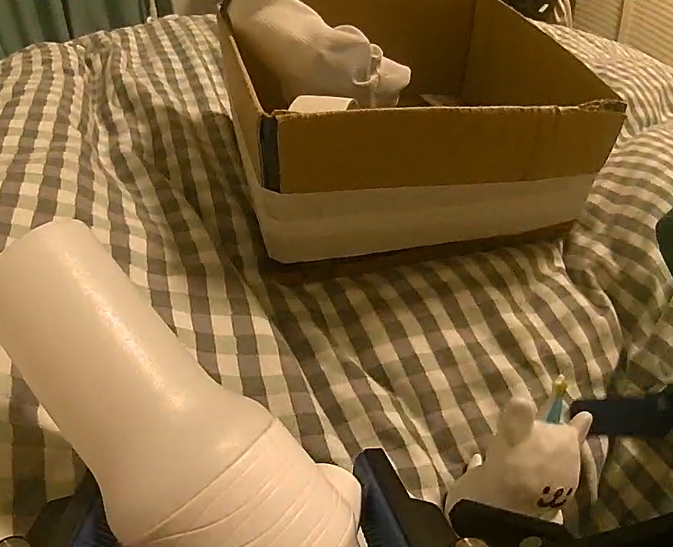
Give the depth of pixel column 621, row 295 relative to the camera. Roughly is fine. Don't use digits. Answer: two hundred fifty-eight millimetres
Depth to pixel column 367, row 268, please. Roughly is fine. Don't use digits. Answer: two hundred seventy-five millimetres
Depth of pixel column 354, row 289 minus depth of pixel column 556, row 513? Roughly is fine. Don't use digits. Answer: one hundred ten millimetres
